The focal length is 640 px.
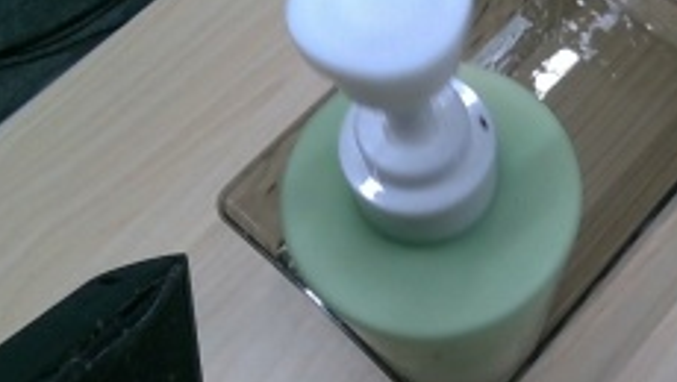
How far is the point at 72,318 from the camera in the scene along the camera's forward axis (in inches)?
3.05

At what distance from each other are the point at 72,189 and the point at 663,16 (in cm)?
36.7

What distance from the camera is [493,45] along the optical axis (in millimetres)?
388

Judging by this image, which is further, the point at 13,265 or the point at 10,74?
the point at 10,74

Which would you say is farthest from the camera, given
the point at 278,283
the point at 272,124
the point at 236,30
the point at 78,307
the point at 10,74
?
the point at 10,74

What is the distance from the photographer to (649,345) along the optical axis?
0.30 m

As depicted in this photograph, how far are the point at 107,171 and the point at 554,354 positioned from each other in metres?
0.29

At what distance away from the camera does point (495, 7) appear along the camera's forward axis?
0.37m

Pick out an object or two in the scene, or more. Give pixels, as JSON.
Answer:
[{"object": "bottle", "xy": [445, 260]}]

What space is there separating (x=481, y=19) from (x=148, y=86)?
21.4cm

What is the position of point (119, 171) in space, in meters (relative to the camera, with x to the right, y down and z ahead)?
(-0.129, -0.010, 0.417)

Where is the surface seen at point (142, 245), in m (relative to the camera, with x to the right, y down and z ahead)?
(-0.111, 0.033, 0.393)

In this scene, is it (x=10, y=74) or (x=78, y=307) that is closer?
(x=78, y=307)

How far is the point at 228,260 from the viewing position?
0.38 metres

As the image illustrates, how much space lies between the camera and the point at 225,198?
30.5 cm

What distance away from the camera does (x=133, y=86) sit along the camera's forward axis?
440mm

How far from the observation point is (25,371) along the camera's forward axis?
2.61 inches

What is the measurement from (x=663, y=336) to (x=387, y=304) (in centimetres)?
21.2
